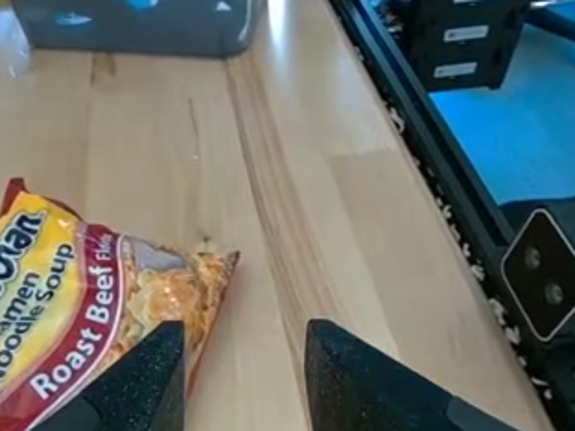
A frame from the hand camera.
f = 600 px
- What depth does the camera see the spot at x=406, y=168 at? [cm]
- 35.6 centimeters
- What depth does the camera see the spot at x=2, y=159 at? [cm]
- 35.1 centimeters
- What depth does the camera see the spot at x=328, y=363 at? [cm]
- 9.2 centimeters
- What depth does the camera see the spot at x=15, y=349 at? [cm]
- 21.0 centimeters
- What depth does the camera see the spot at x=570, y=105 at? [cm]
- 178.4 centimeters
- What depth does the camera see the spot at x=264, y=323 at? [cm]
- 27.7 centimeters
